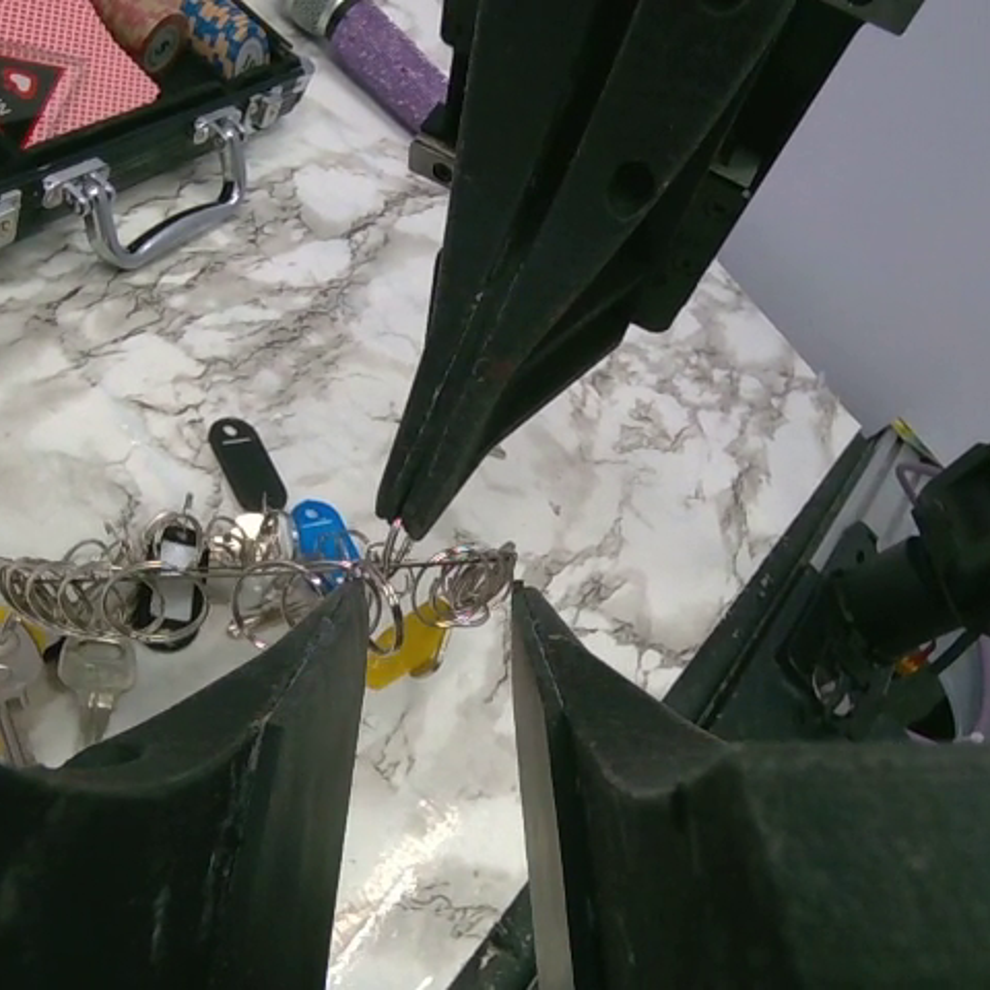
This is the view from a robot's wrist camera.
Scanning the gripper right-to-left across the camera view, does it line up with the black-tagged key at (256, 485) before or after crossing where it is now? after
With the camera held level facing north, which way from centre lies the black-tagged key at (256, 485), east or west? west
